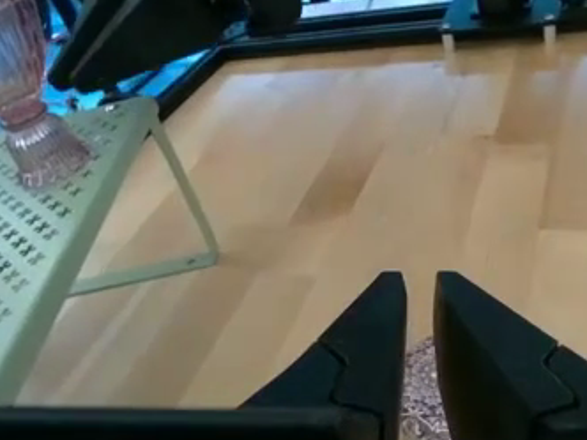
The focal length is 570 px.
Question: Estimate the distance from the camera to the surface at (179, 211).
Answer: 20.5 inches.

Question: Of the surface at (563, 96) and the surface at (202, 320), which sits deeper in the scene?
Answer: The surface at (563, 96).

Question: The surface at (101, 13) or the surface at (442, 163): which one is nearer the camera?
Answer: The surface at (101, 13).

Question: Depth estimate for the surface at (237, 218), please.
Answer: 19.2 inches.

Question: At what distance from the camera does the surface at (483, 165) appear?
Answer: 17.4 inches.

Question: What is the true 3D distance from the surface at (202, 320) to the surface at (237, 218)?
Answer: 4.3 inches.

Question: If I drew a straight line from the surface at (179, 211) to the surface at (101, 13), how long would it be?
Answer: 8.6 inches.

Question: Can you estimate how far the surface at (563, 96) is from the surface at (442, 163)?
Answer: 5.4 inches.

